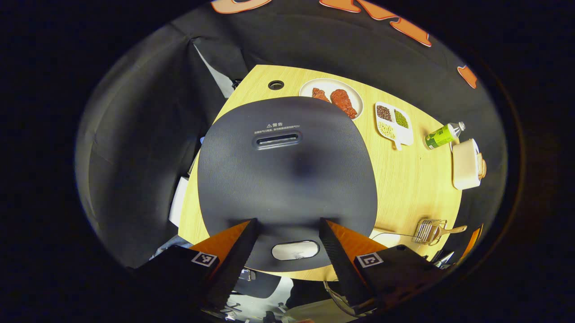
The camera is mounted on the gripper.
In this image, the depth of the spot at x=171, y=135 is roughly 23 inches.
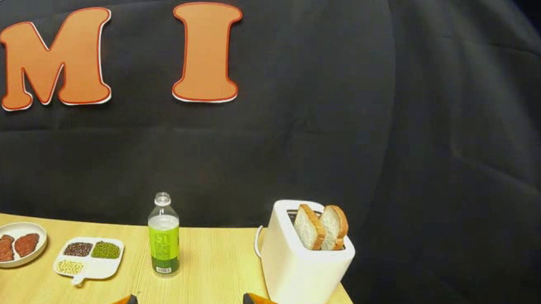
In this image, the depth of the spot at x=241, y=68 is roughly 24 inches.
